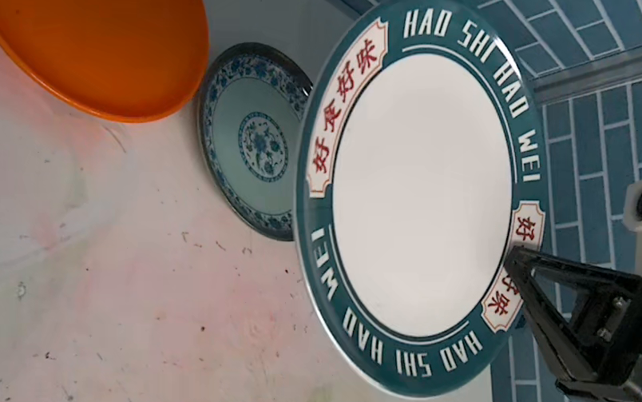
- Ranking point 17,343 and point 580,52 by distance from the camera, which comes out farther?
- Point 580,52.
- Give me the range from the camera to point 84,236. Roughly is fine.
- 35 centimetres.
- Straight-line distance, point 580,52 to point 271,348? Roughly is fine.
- 58 centimetres.
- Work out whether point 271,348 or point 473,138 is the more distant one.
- Point 271,348.
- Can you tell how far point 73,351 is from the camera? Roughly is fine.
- 33 centimetres.
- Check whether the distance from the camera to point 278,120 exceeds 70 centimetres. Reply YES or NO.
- NO.
